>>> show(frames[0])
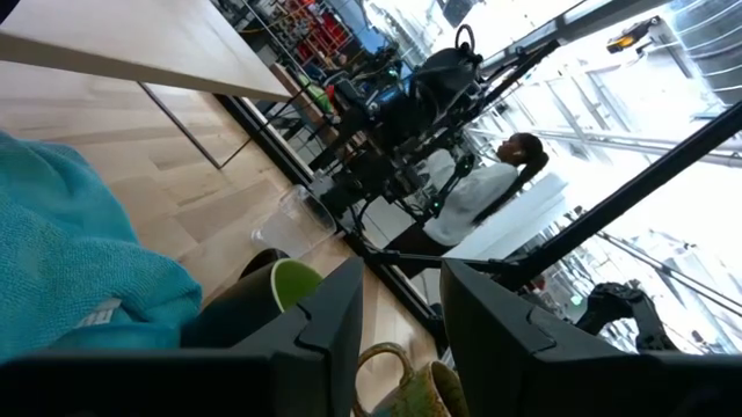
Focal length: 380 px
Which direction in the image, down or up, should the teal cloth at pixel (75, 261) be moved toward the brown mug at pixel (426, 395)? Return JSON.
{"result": "down"}
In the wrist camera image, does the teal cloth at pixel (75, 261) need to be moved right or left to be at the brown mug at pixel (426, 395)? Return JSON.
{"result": "right"}
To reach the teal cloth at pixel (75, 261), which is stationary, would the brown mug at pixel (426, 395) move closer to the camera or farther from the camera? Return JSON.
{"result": "closer"}
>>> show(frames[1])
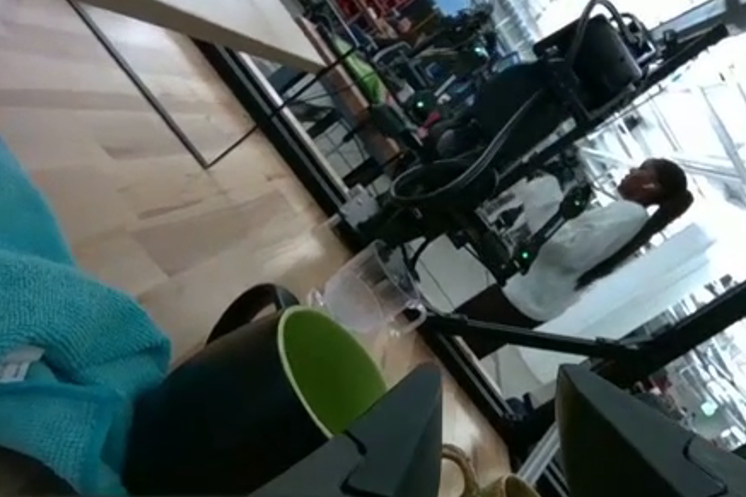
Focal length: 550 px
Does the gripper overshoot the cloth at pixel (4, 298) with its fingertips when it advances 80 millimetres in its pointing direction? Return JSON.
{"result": false}
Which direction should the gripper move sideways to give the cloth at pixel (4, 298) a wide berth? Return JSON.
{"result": "right"}
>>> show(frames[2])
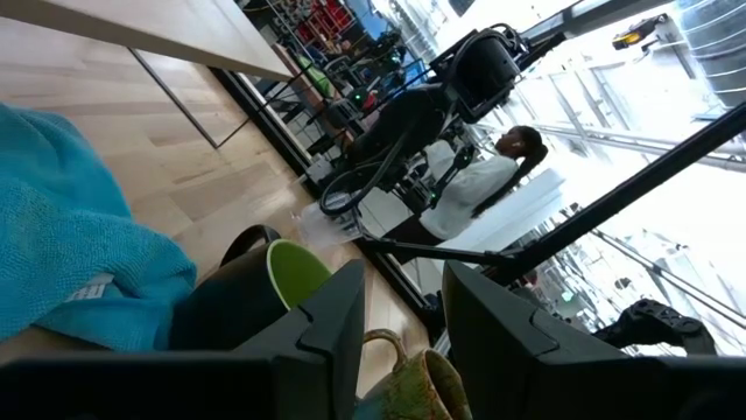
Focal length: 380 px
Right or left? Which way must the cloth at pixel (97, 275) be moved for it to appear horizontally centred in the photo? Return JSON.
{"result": "right"}
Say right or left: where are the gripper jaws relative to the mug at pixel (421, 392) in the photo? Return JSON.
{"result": "left"}
